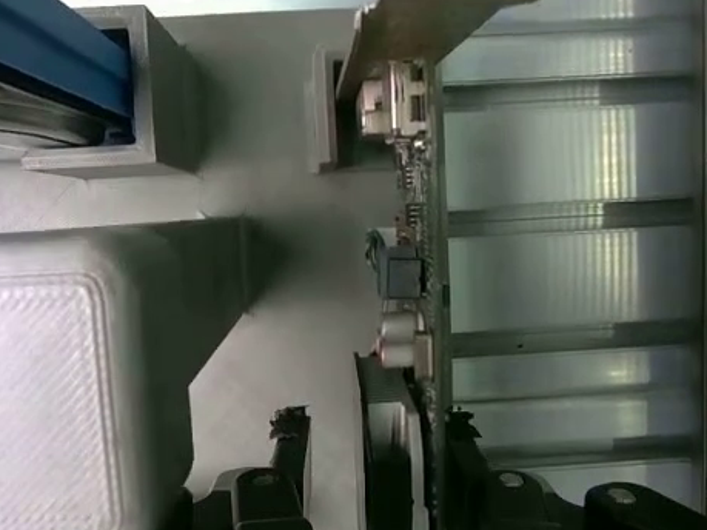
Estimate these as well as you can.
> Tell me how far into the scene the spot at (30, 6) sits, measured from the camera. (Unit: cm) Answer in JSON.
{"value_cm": 9.7}
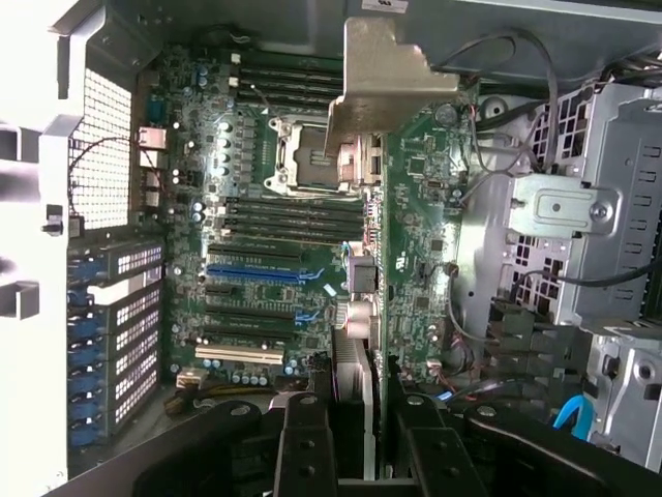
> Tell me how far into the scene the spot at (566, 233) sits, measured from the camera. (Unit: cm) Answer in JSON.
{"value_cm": 32.2}
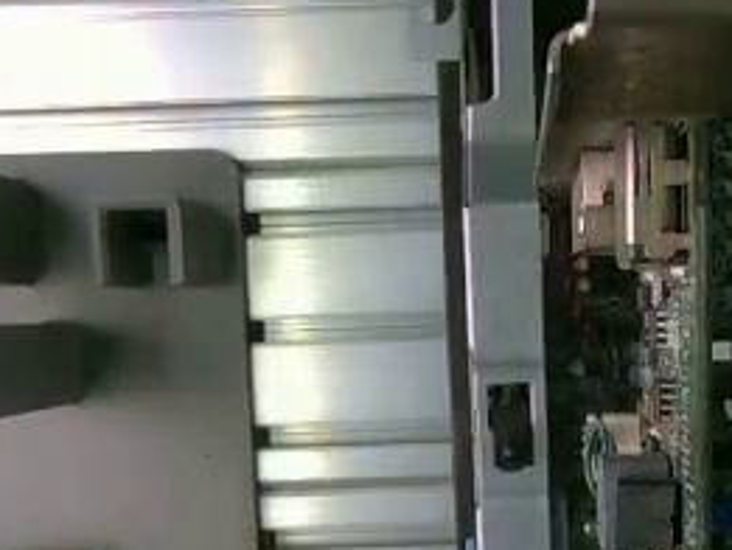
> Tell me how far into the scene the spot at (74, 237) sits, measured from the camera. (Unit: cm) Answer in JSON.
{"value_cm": 43.1}
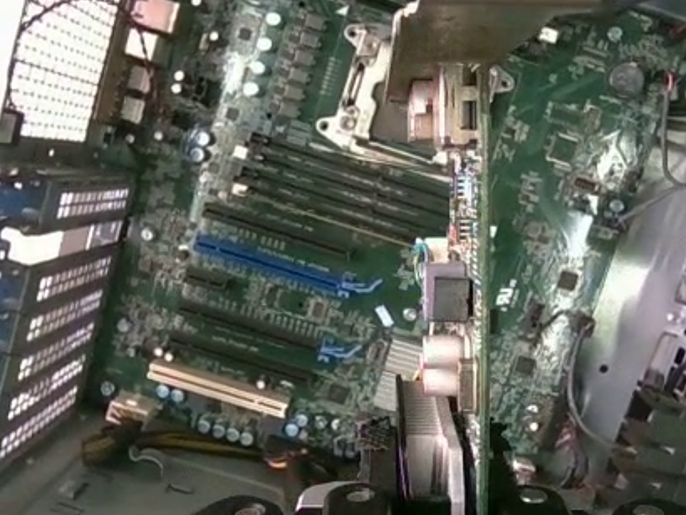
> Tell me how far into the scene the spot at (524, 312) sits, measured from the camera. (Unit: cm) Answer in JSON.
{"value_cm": 39.8}
